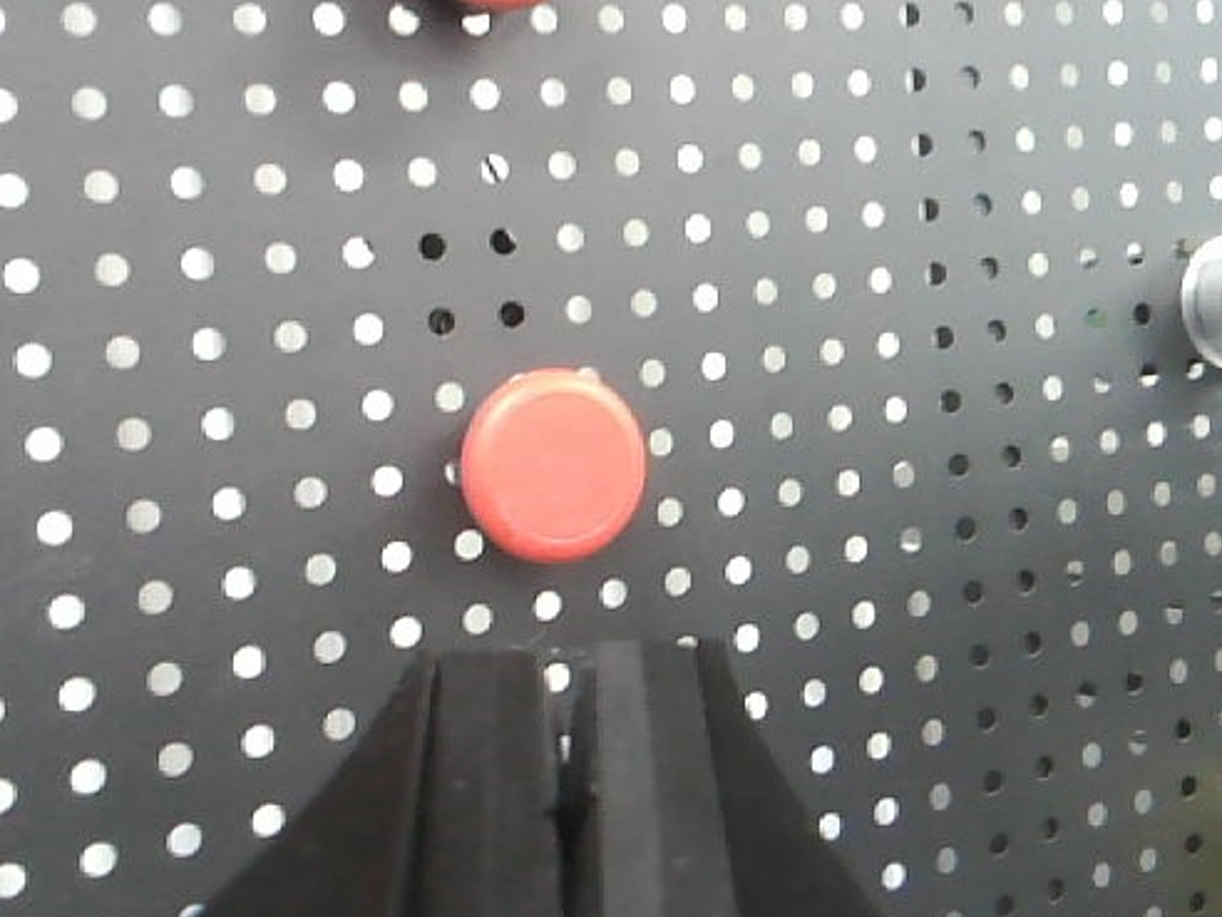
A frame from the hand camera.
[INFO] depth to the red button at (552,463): 24 cm
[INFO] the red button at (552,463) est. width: 4 cm
